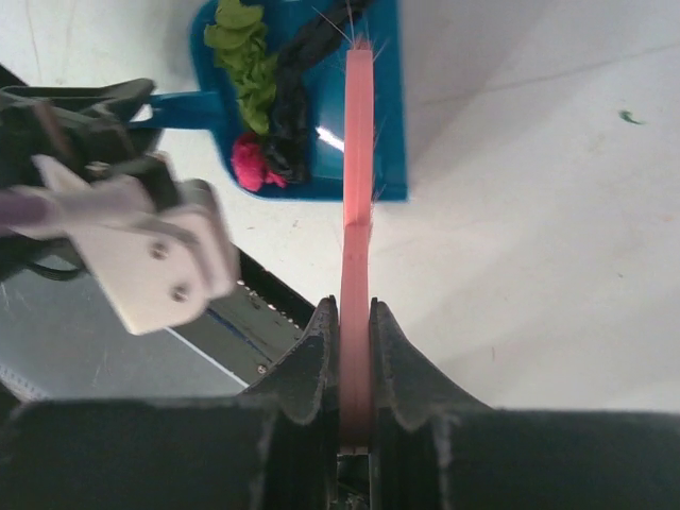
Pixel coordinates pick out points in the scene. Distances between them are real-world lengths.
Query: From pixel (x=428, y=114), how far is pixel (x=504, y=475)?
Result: 24.6 centimeters.
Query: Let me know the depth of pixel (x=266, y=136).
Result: 27.2 centimeters.
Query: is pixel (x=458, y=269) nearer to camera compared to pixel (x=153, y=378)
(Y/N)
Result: Y.
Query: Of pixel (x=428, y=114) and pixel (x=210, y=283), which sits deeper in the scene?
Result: Pixel (x=428, y=114).
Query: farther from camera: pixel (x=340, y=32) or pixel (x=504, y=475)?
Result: Pixel (x=340, y=32).
